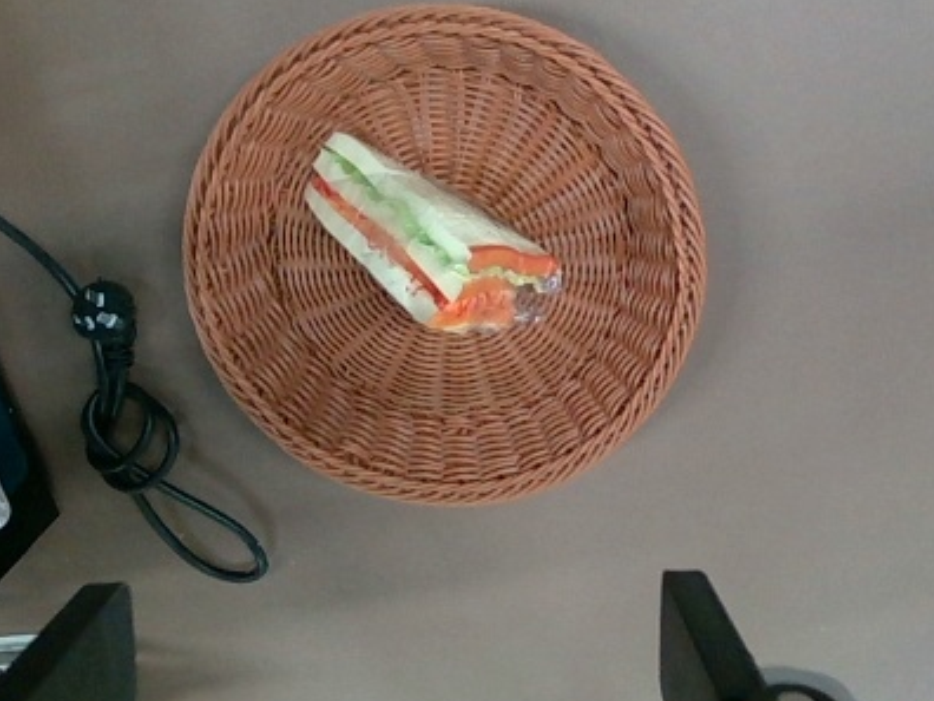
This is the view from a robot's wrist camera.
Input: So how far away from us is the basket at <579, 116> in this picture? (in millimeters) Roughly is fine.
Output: Approximately 524 mm.
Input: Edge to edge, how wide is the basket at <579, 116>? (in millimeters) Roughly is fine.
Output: Around 293 mm, I'd say.
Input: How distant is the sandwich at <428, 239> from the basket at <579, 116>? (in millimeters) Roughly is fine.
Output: My estimate is 128 mm.
